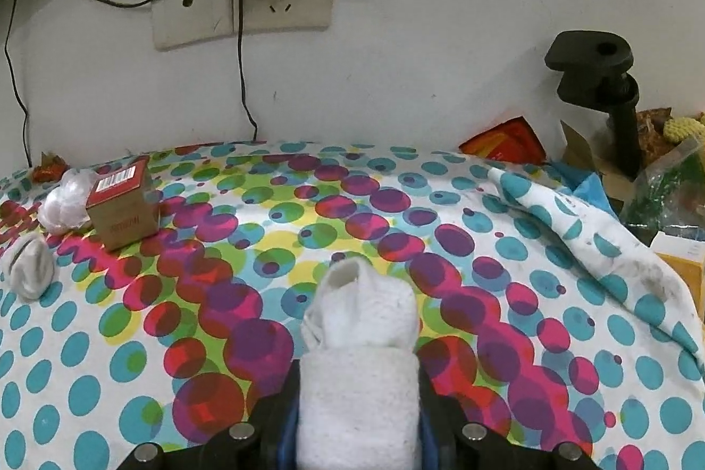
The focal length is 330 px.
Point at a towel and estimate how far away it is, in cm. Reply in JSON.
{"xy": [357, 429], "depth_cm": 8.1}
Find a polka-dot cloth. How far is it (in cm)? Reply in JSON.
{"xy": [558, 330], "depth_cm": 15.8}
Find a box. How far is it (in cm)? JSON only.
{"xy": [124, 201], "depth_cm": 17.0}
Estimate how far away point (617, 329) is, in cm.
15.9
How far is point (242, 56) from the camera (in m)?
0.23
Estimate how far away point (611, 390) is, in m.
0.13
